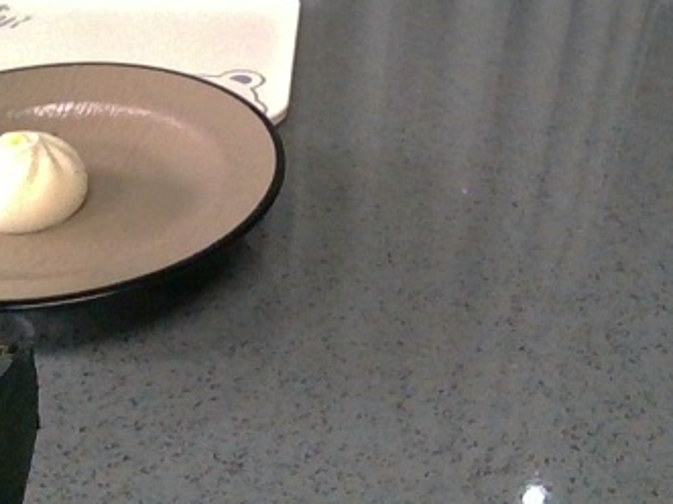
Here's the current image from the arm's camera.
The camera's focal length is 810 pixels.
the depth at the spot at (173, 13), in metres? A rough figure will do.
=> Roughly 0.69 m.
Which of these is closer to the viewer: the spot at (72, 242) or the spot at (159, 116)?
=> The spot at (72, 242).
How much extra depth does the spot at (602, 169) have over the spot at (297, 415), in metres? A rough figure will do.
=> Roughly 0.18 m.
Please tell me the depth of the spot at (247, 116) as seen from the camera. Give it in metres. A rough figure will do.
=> Roughly 0.43 m.
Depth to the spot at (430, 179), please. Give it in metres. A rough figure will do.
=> Roughly 0.48 m.
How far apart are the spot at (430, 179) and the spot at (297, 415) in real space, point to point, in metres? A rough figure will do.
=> Roughly 0.20 m.
